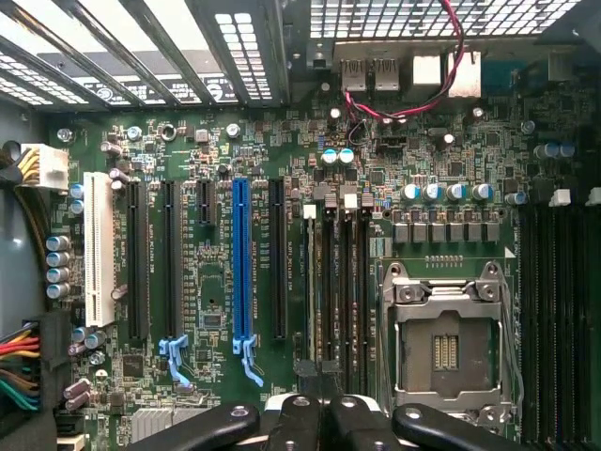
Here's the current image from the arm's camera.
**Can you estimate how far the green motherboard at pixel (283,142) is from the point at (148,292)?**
~120 millimeters

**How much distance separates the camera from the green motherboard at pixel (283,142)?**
That's 218 millimeters.

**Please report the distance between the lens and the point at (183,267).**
220 millimeters from the camera.

